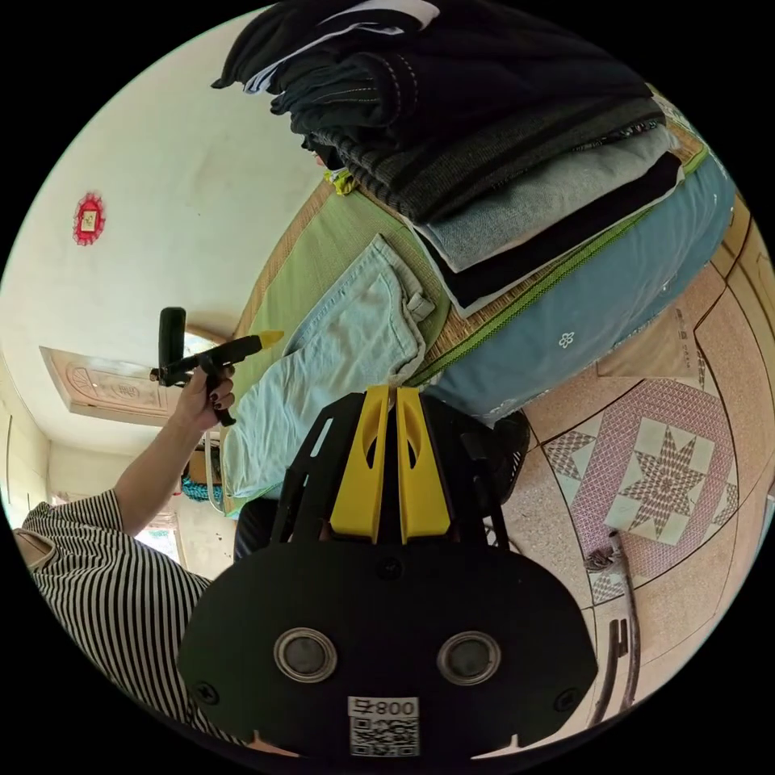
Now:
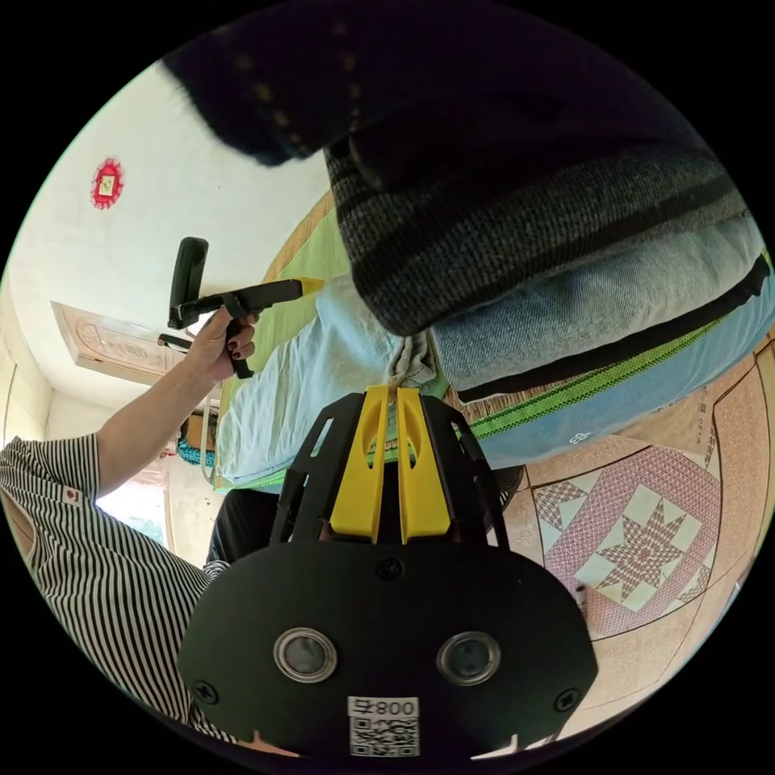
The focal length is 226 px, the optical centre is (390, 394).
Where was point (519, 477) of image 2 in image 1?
[527, 436]
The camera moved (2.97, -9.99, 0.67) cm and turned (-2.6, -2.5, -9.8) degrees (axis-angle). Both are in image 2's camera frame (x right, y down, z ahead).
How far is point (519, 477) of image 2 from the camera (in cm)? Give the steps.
Match in image 1: (527, 436)
Lens distortion: too large to triangulate
Depth ≈ 71.2 cm
